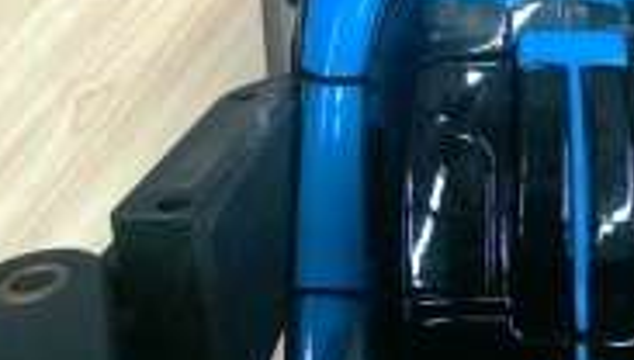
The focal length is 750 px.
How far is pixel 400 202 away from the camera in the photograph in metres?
0.079

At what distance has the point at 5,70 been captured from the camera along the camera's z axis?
12.12 inches

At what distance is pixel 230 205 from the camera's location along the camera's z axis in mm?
72

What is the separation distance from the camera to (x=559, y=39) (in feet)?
0.238

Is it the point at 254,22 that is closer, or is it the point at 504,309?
the point at 504,309

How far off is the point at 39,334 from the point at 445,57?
0.043 m

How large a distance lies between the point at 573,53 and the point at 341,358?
0.039 meters

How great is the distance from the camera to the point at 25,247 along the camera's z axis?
0.289 metres

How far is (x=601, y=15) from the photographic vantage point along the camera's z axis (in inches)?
2.86

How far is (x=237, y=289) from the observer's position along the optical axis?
7.5 centimetres

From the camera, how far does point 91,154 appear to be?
290mm

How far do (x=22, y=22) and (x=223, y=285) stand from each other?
0.269 metres

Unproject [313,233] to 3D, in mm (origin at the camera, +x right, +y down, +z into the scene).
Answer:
(0, 6, 83)

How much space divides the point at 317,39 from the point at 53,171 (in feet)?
0.753

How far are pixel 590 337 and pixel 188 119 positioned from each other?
22.5cm

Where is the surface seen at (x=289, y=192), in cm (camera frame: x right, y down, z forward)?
(-0.3, 0.1, 8.5)

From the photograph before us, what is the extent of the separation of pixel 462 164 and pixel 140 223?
3.1cm

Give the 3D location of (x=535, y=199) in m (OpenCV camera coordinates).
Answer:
(0.021, 0.002, 0.072)

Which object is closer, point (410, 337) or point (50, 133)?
point (410, 337)

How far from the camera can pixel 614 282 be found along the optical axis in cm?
7.1
